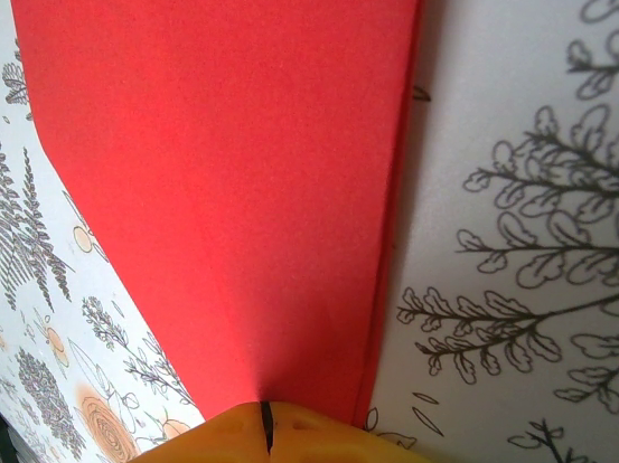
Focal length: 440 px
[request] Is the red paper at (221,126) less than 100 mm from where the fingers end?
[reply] yes
